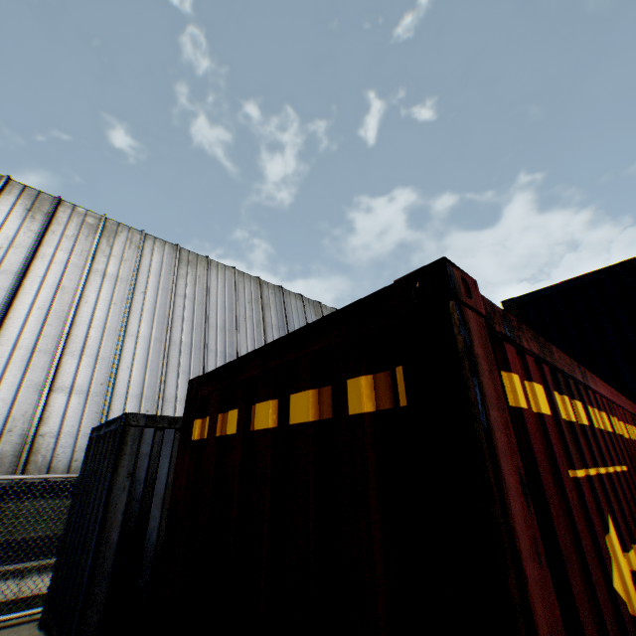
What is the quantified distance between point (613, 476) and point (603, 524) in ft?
2.47

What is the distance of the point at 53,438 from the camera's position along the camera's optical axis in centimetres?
811

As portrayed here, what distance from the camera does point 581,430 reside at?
2164 millimetres

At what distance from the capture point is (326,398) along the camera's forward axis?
5.28ft

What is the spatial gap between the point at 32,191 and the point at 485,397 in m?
15.5

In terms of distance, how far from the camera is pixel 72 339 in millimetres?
9602

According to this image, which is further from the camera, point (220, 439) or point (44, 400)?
point (44, 400)

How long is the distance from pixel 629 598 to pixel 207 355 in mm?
12301

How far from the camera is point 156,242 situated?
13.7m

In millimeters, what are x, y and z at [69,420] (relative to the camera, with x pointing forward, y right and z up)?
(8516, -6666, -2754)

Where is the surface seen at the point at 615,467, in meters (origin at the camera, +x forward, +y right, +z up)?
(2.44, 2.29, -1.15)

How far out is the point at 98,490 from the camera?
183 inches

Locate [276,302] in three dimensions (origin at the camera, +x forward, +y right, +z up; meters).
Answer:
(16.97, -2.20, 0.82)

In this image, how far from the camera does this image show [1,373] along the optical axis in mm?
8125

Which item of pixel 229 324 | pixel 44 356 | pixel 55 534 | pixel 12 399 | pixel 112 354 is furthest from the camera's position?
pixel 229 324

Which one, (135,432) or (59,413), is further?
(59,413)

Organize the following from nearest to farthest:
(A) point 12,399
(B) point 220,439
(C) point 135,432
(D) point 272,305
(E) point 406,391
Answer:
(E) point 406,391 < (B) point 220,439 < (C) point 135,432 < (A) point 12,399 < (D) point 272,305

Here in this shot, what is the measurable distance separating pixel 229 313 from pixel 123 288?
4.20 metres

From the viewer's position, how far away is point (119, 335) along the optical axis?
10.6 m

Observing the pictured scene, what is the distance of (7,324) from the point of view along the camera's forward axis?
28.7 feet

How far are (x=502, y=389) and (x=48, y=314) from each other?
39.7 feet

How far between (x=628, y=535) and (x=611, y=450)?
0.68 meters

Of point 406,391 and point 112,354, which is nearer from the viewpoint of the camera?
point 406,391
